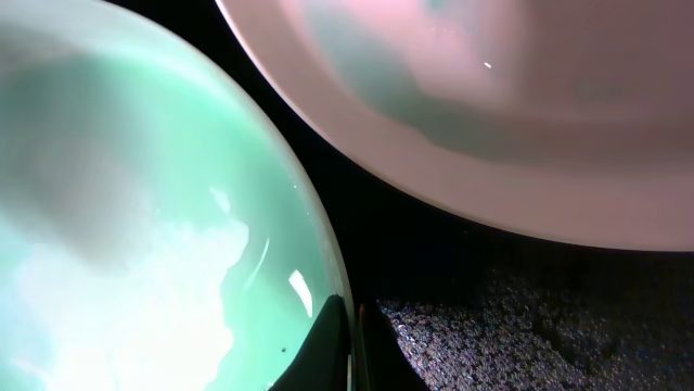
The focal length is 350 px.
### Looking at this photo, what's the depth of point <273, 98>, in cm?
10.4

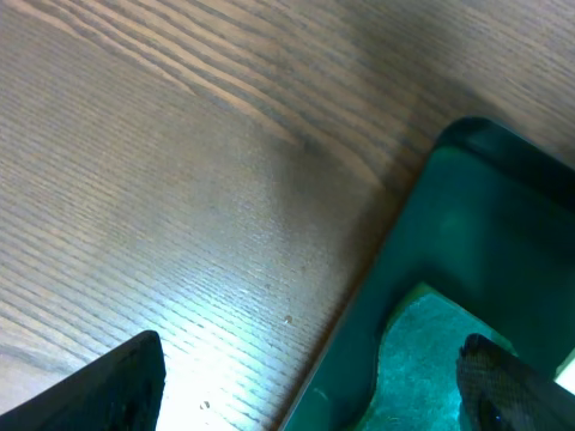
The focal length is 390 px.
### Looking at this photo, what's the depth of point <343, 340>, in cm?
24.1

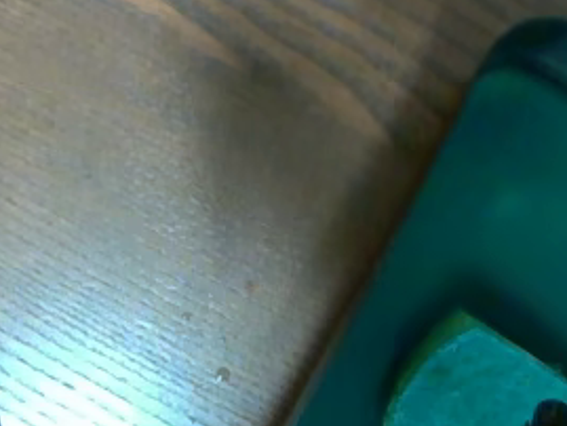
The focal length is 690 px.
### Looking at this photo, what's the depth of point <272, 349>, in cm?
24.9

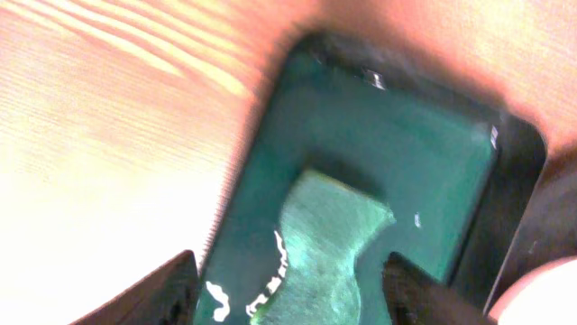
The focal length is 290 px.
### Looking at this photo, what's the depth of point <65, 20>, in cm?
20.4

